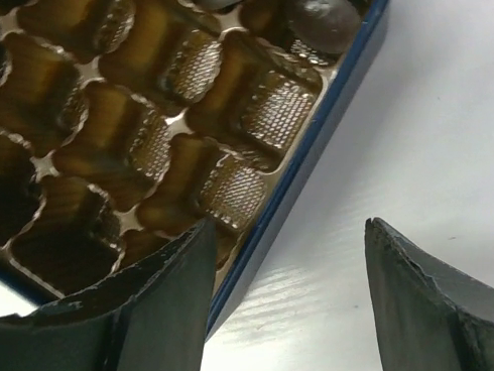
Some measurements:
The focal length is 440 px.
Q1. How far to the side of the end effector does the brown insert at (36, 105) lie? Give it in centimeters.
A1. Should be 12.2 cm to the left.

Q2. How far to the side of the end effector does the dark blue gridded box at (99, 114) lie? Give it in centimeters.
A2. Should be 8.3 cm to the left.

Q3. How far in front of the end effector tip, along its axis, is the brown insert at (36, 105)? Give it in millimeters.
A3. It's 76 mm.

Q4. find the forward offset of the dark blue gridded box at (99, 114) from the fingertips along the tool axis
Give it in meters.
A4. Around 0.058 m forward.

